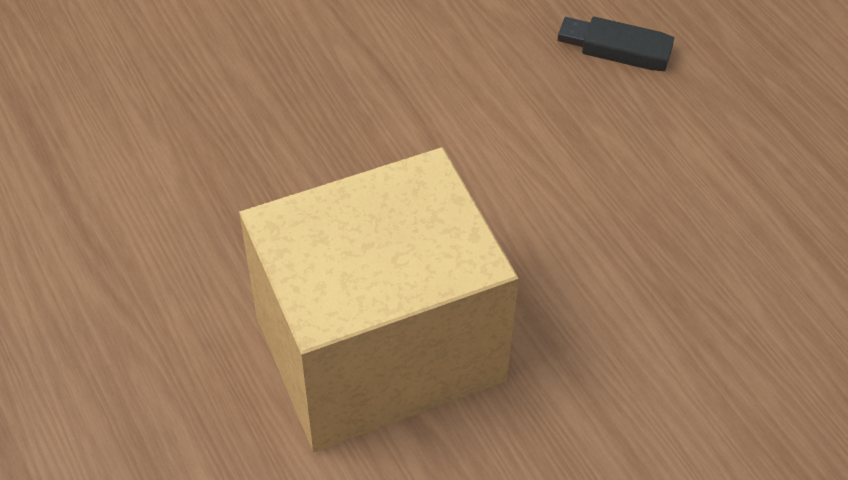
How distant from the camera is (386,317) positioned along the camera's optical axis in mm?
412

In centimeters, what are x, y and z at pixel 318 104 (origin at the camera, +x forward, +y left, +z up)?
(55.6, 4.5, 5.8)

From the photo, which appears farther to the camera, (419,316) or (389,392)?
(389,392)

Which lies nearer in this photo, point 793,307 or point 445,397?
point 445,397

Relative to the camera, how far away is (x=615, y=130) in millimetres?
549

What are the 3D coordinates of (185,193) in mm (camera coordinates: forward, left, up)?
(526, 96, 19)

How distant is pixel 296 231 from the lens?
43.2 centimetres

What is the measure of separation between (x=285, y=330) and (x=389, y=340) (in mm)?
34

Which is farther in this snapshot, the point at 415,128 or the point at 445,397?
the point at 415,128

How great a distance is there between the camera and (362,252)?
0.427 meters

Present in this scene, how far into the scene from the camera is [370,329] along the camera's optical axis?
41.0 centimetres

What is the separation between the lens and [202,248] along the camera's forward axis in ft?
1.671

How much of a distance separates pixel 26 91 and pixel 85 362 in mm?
143

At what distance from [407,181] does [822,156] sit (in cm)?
19.7

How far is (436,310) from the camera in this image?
1.367 feet

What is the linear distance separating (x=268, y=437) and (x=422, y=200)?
0.101 metres

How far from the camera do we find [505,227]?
51.7 centimetres
